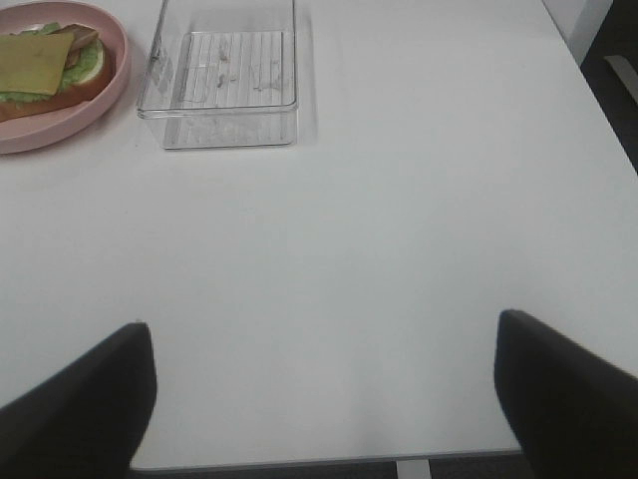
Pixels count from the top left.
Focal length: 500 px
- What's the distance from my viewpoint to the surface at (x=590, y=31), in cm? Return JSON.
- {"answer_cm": 50.1}
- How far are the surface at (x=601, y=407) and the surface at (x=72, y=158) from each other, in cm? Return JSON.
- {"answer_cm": 45.4}
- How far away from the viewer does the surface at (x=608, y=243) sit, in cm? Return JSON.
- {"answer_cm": 37.9}
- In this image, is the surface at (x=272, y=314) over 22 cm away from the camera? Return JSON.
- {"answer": true}
